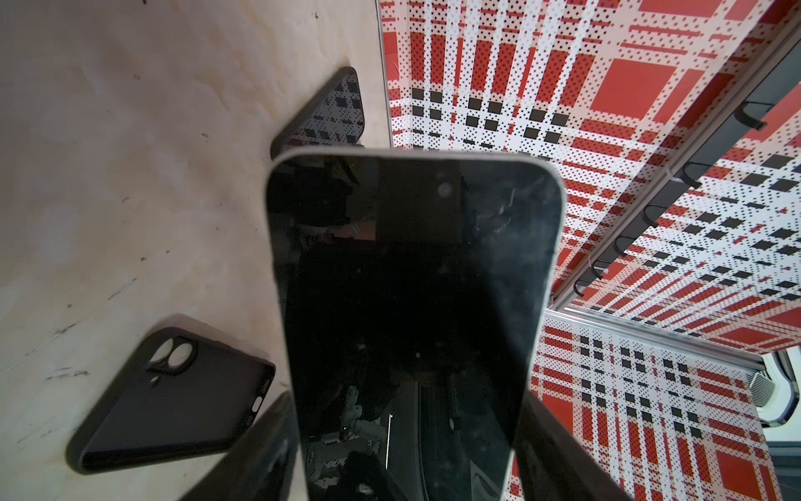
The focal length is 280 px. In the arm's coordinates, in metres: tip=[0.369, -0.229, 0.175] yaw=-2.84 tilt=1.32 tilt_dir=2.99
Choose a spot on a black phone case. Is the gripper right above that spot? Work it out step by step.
Black phone case: pixel (165, 414)
Going straight down, the gripper lands at: (37, 286)
Gap right in the picture ≈ -0.028 m (as if seen from straight overhead; perspective puts the point's pixel right of the landing spot)
Gap up in the picture ≈ -0.112 m
Picture right, in the arm's axes = (cos(yaw), sin(yaw)) = (cos(-2.84), sin(-2.84)) = (-0.955, -0.297)
Picture up, in the arm's axes = (-sin(yaw), cos(yaw)) = (0.297, -0.955)
Move = gap right × picture right + gap up × picture up = -0.028 × (-0.955, -0.297) + (-0.112) × (0.297, -0.955) = (-0.007, 0.115) m
Target = tip + move = (0.369, -0.229) + (-0.007, 0.115) = (0.362, -0.114) m
Length of the move = √((-0.007)² + 0.115²) = 0.115 m
Lined up (within 0.02 m)? 0.115 ≥ 0.02, so no
